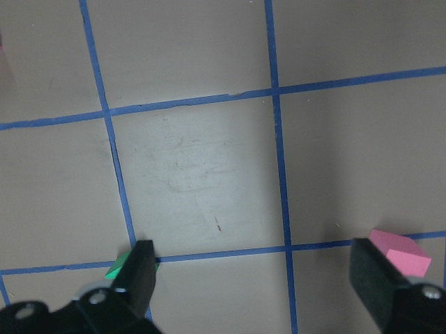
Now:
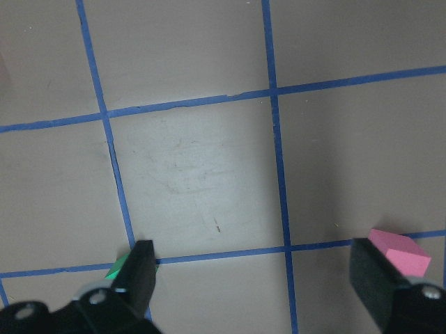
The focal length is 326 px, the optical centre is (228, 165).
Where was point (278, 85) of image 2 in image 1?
[280, 85]
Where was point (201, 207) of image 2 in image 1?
[202, 205]
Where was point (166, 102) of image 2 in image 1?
[168, 101]
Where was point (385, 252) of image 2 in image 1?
[386, 253]
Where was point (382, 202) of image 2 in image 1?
[383, 202]
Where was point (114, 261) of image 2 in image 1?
[115, 259]
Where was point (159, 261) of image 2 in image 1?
[160, 259]
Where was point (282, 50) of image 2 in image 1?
[284, 49]
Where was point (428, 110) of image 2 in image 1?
[430, 111]
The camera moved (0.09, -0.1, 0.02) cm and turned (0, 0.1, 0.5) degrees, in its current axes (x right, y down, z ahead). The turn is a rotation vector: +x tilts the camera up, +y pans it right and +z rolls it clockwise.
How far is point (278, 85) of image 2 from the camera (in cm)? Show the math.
Same point in image 1: (280, 85)
Lens distortion: small
Without the rotation = (280, 85) rotated by (0, -0.1, -0.5) degrees = (279, 85)
Shift in x = 279 - 278 = 1 px, too small to triangulate
Estimated depth ~ 43.8 cm
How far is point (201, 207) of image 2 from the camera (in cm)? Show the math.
Same point in image 1: (202, 205)
Lens distortion: small
Without the rotation = (202, 205) rotated by (0, -0.1, -0.5) degrees = (202, 205)
Shift in y = 205 - 207 = -2 px, too small to triangulate
Estimated depth ~ 48.7 cm
